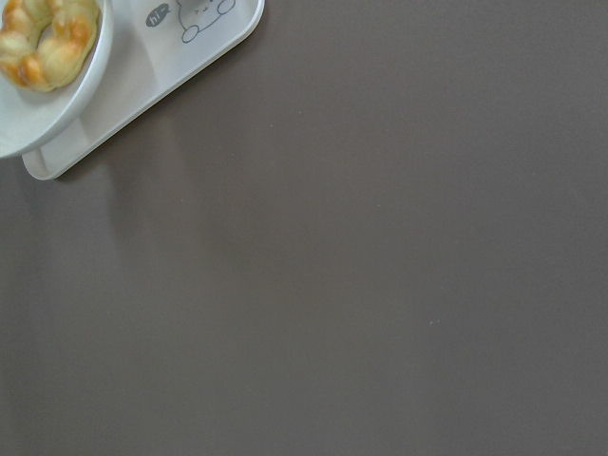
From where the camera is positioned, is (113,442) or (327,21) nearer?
(327,21)

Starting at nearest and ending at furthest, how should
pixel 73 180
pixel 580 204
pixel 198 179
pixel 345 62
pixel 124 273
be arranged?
pixel 580 204 < pixel 345 62 < pixel 198 179 < pixel 124 273 < pixel 73 180

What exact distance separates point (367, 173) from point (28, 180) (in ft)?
1.223

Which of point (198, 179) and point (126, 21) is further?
point (126, 21)

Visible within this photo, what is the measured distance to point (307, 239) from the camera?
1.122ft

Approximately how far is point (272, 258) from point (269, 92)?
0.135 m

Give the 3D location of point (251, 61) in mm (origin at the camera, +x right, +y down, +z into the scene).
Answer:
(-45, -137, 365)

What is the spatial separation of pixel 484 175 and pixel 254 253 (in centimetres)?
18.3

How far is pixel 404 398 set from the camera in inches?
12.21

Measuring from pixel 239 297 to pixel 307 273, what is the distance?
6.5cm

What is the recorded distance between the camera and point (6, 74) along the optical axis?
0.374m

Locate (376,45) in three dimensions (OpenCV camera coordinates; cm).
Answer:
(5.3, -13.4, 32.3)

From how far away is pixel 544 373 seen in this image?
0.276 metres

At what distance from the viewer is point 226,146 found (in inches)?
14.67

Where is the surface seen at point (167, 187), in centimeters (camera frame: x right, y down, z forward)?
(-12.4, -3.5, 39.7)

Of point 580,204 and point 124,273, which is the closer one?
point 580,204

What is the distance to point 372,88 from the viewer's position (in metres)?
0.324

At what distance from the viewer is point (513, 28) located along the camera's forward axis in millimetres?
287

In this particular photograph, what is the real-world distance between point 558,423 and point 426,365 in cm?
8.5

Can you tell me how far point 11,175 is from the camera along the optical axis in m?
0.482

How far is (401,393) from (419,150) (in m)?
0.172

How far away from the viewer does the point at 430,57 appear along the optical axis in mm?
308

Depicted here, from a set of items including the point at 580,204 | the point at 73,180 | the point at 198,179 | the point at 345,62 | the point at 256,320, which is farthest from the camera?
the point at 73,180
